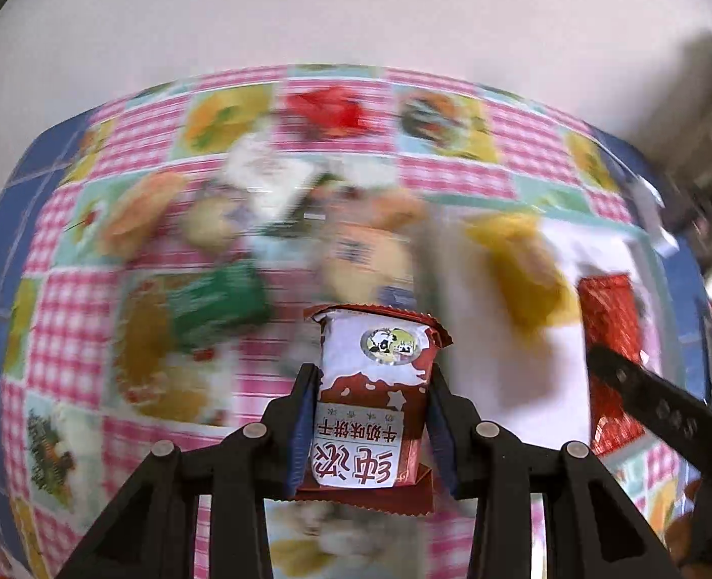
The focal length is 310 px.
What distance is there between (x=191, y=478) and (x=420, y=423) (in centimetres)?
7.5

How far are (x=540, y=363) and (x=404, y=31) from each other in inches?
15.70

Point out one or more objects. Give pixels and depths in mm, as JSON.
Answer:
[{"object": "biscuit pack", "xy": [373, 400], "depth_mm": 99}]

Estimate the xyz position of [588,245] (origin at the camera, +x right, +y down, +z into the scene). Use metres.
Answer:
(0.247, -0.048, 0.259)

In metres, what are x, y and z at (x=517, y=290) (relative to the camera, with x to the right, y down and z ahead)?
(0.113, 0.000, 0.197)

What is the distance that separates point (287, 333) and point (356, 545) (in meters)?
0.156

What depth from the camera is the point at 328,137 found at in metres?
0.283

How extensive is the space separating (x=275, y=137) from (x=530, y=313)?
10.96 inches

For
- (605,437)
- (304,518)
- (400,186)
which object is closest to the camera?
(605,437)

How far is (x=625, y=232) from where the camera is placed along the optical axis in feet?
0.838

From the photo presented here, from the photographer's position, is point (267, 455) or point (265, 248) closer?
point (267, 455)

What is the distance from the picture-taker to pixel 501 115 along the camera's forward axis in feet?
1.047

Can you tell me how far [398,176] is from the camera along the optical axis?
0.271m

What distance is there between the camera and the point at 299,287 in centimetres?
22.3

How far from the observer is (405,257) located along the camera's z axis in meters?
0.195

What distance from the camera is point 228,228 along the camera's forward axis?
218mm

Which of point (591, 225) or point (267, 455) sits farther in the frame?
point (591, 225)

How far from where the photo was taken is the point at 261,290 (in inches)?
7.71
